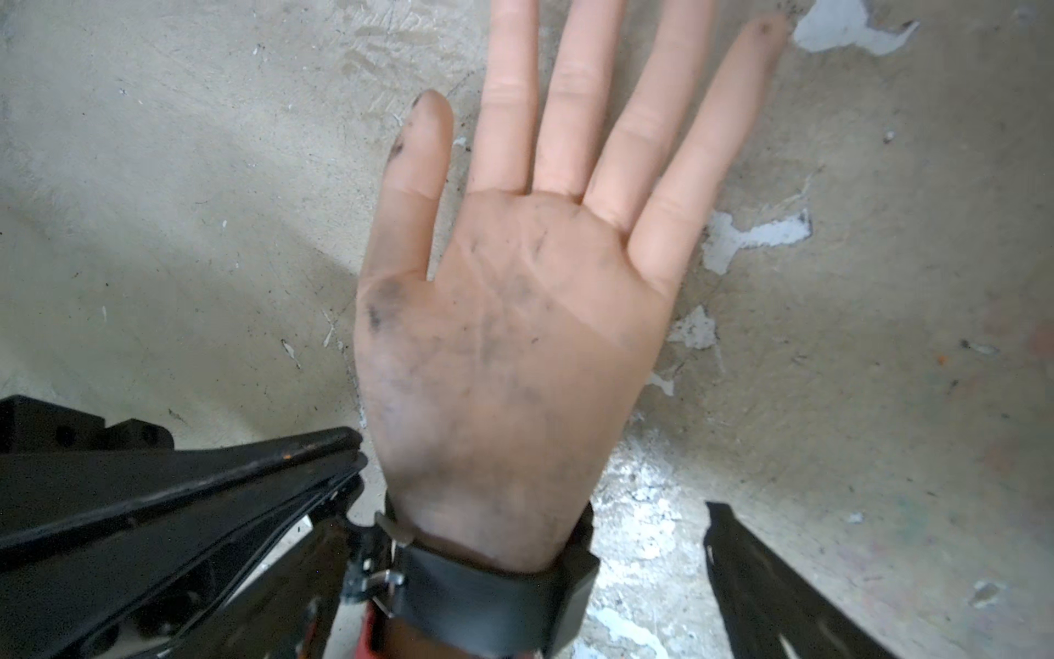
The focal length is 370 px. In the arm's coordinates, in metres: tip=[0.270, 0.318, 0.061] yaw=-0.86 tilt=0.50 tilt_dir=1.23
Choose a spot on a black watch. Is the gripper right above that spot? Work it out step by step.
Black watch: at (488, 612)
Spot straight below the gripper: (526, 539)
Gap right in the image ≈ -0.009 m
Gap up in the image ≈ -0.016 m
Image right, in the arm's axes = (cos(yaw), sin(yaw)) = (cos(-0.86), sin(-0.86)) = (0.652, -0.758)
Image up, in the arm's axes = (-sin(yaw), cos(yaw)) = (0.758, 0.652)
Move = gap right · image right + gap up · image up = -0.009 · (0.652, -0.758) + (-0.016) · (0.758, 0.652) = (-0.018, -0.004) m
New position = tip + move = (0.270, 0.318) + (-0.018, -0.004) = (0.252, 0.314) m
Length of the move = √((-0.018)² + (-0.004)²) = 0.018 m
Lined up (within 0.02 m)? 0.018 < 0.02, so yes
